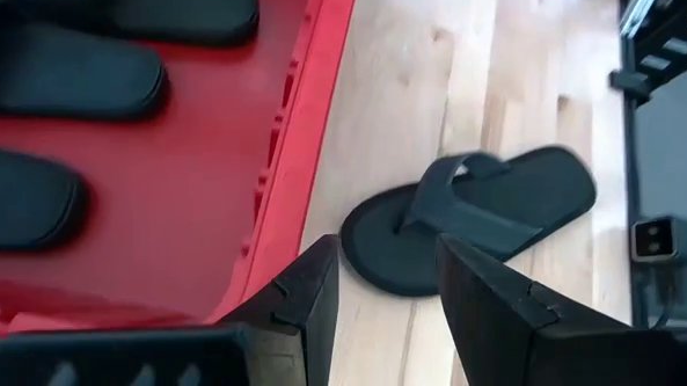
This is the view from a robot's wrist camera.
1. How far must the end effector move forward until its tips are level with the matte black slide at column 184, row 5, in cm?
32.0cm
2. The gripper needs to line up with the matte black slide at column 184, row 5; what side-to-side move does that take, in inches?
left 7.2in
